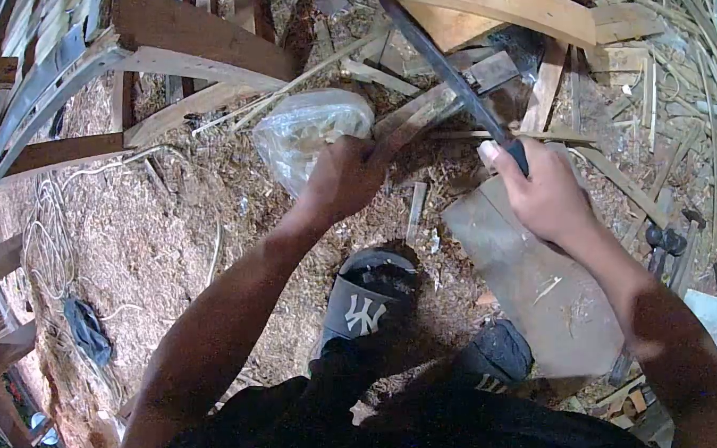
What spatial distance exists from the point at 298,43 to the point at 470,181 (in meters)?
0.321

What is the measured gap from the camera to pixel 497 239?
410mm

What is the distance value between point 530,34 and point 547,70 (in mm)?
56

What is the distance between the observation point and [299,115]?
376 millimetres

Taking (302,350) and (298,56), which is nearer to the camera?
(298,56)

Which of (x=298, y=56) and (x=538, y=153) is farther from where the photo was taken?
(x=298, y=56)

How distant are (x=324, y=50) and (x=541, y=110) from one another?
1.031ft

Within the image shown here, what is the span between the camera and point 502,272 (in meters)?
0.417

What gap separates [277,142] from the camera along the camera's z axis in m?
0.419

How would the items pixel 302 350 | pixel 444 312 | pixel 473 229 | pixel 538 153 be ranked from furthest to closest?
pixel 302 350 → pixel 444 312 → pixel 473 229 → pixel 538 153

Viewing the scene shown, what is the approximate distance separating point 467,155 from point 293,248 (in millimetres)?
258

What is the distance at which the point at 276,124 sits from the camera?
1.265 ft

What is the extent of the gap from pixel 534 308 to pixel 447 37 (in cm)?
38.2

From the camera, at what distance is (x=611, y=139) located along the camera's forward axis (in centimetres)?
35.6

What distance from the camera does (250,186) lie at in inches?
18.33

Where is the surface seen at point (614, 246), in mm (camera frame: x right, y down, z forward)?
(237, 16, 236)

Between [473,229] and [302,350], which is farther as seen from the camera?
[302,350]

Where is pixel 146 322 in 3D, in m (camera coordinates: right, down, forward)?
(-0.497, 0.208, 0.609)

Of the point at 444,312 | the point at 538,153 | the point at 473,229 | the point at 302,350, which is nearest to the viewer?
the point at 538,153

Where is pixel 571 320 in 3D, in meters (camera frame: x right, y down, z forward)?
(0.317, 0.142, 0.400)

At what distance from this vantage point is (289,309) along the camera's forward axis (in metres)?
0.535

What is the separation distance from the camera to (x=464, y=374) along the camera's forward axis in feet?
1.554

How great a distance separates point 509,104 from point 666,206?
319 millimetres
